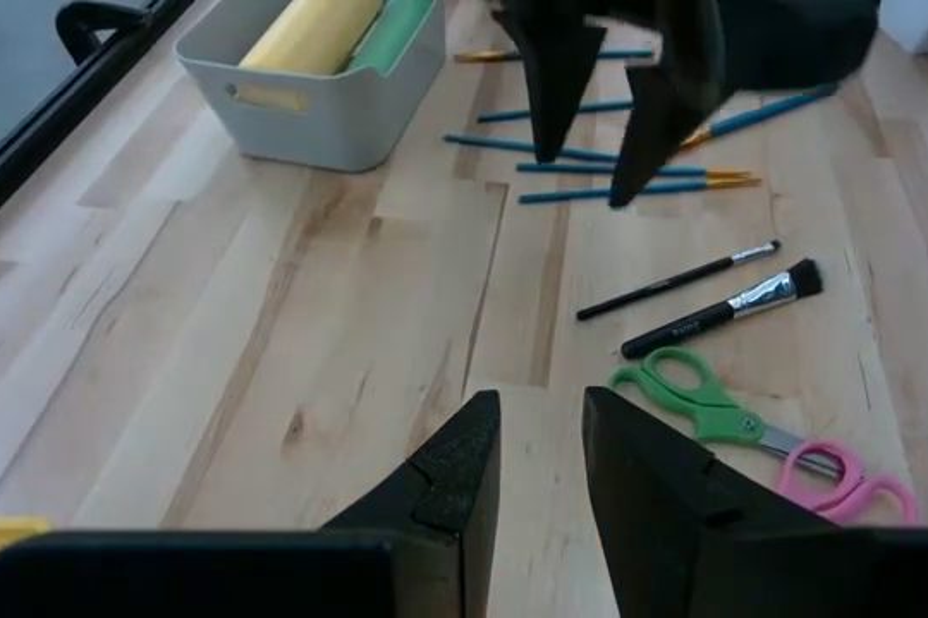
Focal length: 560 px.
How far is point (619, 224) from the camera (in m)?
0.366
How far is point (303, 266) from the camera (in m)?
0.355
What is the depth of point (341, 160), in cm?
39.4
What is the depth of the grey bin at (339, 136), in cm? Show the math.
Physical span ≈ 16.5 cm
Edge pixels: (200, 85), (428, 85)
Span in the image = 428 − 200 = 228 px
Distance from the camera = focal length × physical span ÷ span in the image = 560 × 16.5 ÷ 228 = 40.5 cm
